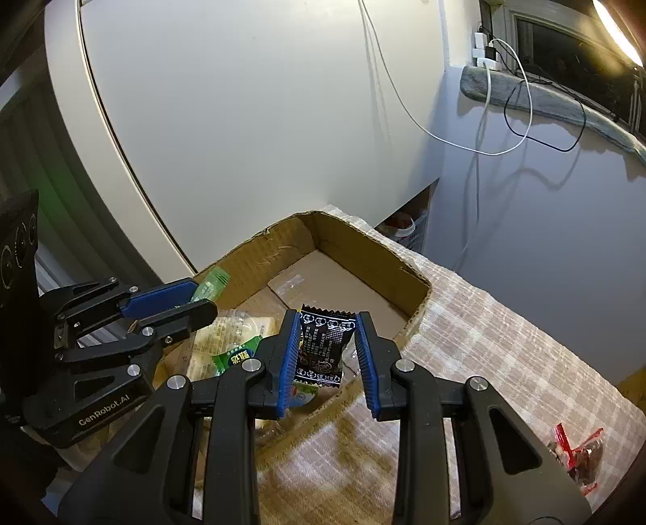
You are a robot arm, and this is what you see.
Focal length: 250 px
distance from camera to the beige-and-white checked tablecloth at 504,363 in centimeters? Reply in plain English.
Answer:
I'd say 17.5cm.
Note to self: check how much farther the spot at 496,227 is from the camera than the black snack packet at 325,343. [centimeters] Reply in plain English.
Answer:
That's about 43.8cm.
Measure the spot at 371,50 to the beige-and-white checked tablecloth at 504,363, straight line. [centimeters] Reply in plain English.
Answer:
About 44.5cm, straight-line.
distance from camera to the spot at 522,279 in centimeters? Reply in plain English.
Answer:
The spot at 522,279 sits about 55.3cm away.
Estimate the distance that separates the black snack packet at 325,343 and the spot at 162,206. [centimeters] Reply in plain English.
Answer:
I'd say 22.6cm.
